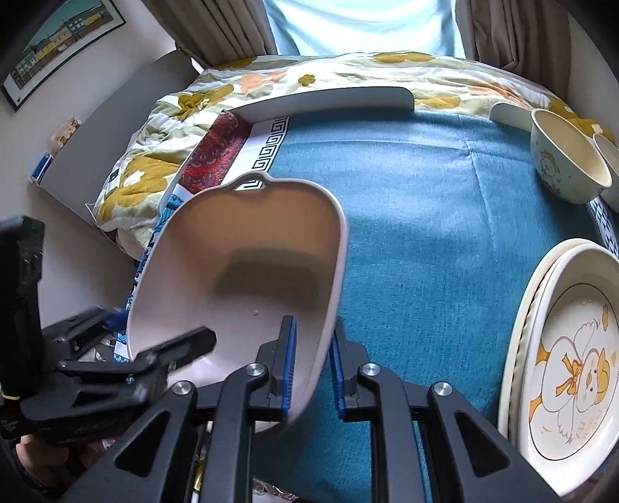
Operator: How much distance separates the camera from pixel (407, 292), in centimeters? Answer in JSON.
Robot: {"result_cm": 15.1}
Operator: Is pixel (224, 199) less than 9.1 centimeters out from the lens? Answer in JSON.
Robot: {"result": false}
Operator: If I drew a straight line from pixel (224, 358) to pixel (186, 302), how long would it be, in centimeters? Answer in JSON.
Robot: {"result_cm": 5.5}
